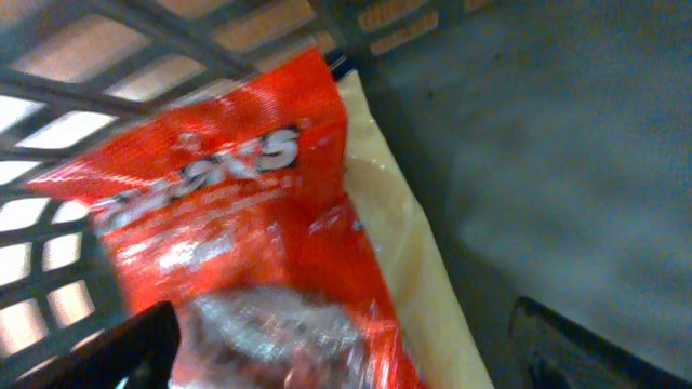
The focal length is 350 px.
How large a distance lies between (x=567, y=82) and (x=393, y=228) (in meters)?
0.091

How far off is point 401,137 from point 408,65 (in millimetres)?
30

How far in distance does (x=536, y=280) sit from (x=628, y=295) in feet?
0.117

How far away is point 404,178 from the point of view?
15.8cm

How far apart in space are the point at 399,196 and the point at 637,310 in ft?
0.358

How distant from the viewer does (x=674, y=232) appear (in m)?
0.137

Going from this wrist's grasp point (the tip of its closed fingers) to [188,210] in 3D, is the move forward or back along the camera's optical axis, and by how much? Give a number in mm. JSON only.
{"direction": "forward", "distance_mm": 50}

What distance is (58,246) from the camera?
175 mm

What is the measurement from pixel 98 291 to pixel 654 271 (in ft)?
0.877

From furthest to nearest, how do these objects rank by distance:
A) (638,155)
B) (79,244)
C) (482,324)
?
(79,244) > (482,324) > (638,155)

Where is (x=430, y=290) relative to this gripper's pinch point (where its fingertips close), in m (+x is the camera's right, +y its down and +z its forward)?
(0.038, 0.009, 0.062)

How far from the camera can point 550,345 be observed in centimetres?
7.7

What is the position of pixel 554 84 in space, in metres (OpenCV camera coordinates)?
(0.082, -0.044, 0.139)

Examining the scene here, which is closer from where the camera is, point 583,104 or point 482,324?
point 583,104

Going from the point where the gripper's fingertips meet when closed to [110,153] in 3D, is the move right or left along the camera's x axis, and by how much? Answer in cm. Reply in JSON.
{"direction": "left", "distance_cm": 9.1}

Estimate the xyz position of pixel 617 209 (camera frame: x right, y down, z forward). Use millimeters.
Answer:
(109, 6, 140)

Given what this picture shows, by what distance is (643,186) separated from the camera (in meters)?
0.137

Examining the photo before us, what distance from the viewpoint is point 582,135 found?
0.139 meters

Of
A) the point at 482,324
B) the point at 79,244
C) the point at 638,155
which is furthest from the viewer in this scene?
the point at 79,244

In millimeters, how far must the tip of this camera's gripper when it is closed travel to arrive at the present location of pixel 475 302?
88

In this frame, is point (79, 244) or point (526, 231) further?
point (79, 244)

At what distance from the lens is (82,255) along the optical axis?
18.6 cm

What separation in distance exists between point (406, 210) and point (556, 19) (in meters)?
0.095

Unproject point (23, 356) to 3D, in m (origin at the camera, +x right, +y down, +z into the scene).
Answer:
(-0.147, 0.073, 0.158)

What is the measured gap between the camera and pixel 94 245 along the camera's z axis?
0.632 feet

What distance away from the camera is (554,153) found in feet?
0.468
